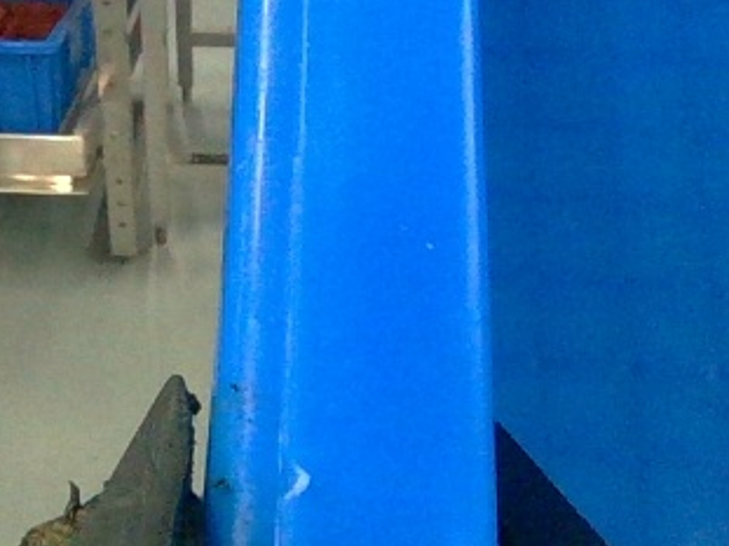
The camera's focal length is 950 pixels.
The distance between the camera and the spot at (643, 216) comes out to 25.8 centimeters.
The distance between the camera and the spot at (542, 521) comes out to 8.0 centimeters.
The distance between the camera and the spot at (727, 97) comes out to 27.1 centimeters.
The distance between the camera and the spot at (160, 439) comes out to 8.9 centimeters.
The distance between the camera and the spot at (535, 479) comes out to 8.5 centimeters.
The distance between the camera and the spot at (184, 420) comes out to 9.4 centimeters.
The distance from the camera to the spot at (348, 151) is 7.6 centimeters.
The actual distance between the spot at (160, 439) and the spot at (535, 479) is close to 3.4 centimeters.
